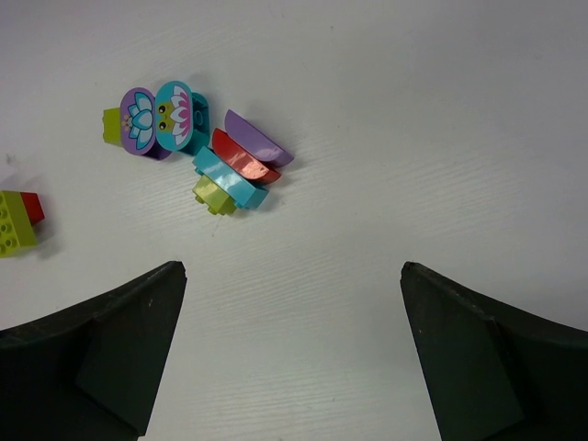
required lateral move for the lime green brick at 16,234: left
